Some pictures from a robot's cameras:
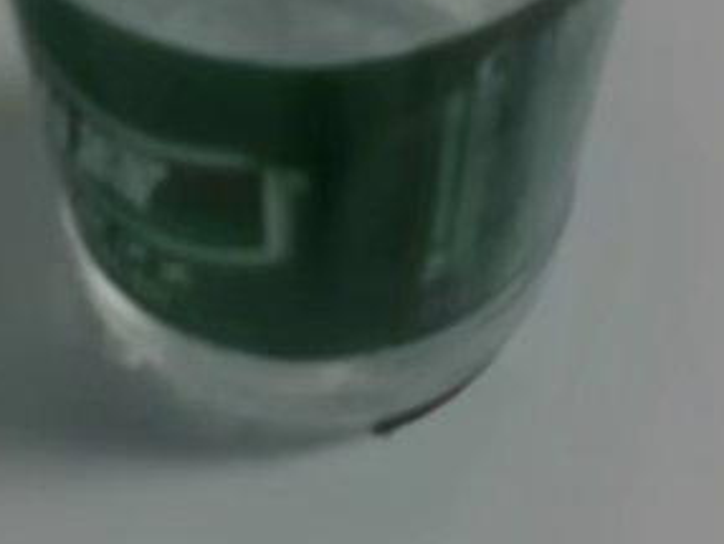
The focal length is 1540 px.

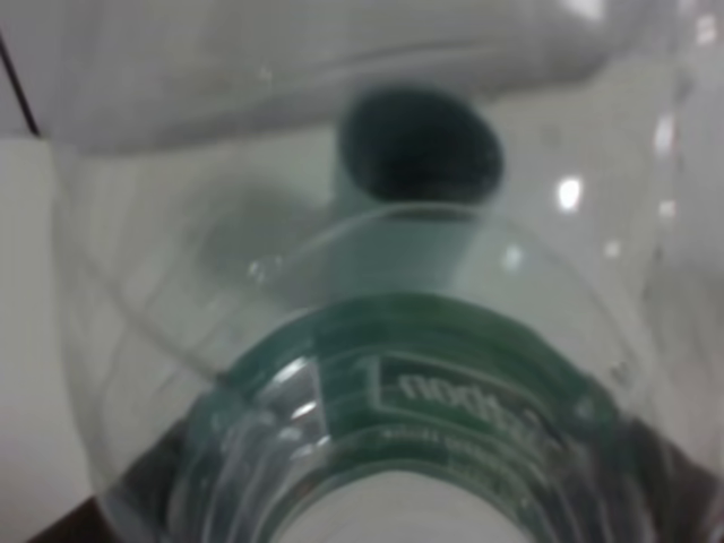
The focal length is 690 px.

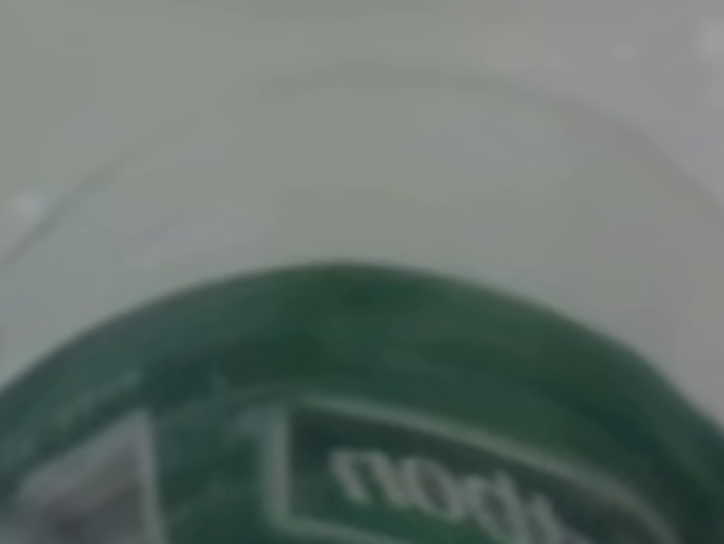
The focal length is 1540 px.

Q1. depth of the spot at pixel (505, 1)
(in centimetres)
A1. 26.4 cm

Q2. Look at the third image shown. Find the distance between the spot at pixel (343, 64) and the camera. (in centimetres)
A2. 25.2 cm

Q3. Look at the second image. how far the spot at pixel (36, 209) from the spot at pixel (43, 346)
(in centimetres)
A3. 7.5 cm

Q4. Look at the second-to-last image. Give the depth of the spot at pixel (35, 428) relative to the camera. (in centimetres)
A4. 27.4 cm

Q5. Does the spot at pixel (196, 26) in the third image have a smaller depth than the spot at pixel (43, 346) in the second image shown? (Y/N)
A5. Y

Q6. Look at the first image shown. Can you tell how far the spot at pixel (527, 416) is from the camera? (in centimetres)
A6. 17.4 cm

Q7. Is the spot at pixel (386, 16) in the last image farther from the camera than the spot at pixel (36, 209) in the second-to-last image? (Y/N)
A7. N

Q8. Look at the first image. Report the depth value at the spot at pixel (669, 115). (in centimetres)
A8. 20.1 cm

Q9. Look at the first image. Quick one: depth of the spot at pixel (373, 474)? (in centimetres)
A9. 16.7 cm

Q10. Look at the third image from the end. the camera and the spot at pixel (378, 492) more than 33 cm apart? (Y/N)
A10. N

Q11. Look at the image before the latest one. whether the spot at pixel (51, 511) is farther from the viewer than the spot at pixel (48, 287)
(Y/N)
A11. N

